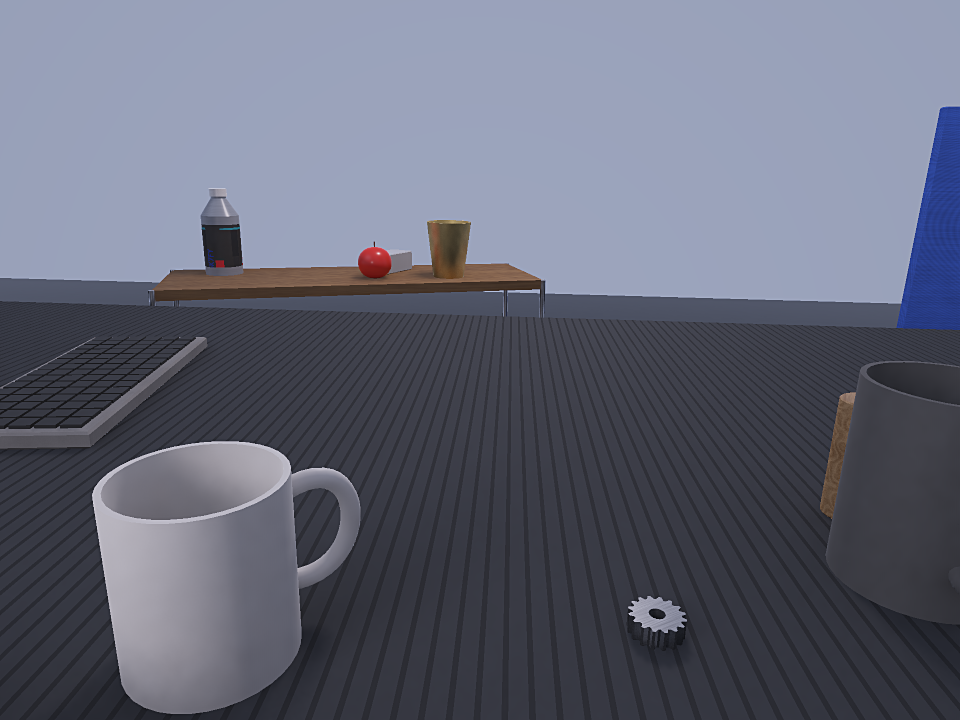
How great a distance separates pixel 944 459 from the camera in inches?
12.53

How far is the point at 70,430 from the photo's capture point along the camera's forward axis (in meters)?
0.52

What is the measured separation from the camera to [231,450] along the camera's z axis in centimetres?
32.1

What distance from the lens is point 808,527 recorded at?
42.6cm

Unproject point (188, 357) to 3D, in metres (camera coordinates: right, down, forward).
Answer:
(-0.324, -0.003, 0.739)

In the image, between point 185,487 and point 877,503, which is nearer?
point 185,487

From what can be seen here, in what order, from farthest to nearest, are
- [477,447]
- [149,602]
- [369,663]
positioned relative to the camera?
[477,447]
[369,663]
[149,602]

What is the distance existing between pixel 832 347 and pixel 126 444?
819 millimetres

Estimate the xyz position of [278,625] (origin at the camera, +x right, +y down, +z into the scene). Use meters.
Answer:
(-0.087, 0.115, 0.288)

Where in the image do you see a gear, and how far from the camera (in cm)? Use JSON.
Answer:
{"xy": [656, 623], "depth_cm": 31.7}

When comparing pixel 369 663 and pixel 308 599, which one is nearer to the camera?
pixel 369 663

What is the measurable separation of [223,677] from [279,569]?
4.6 centimetres

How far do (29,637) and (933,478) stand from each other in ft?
1.44

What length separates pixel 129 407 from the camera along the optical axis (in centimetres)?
58.8

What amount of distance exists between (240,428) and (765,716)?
44.1 centimetres

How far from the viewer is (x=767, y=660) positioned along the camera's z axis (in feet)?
1.01

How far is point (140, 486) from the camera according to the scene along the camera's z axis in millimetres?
303

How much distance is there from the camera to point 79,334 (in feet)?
2.81
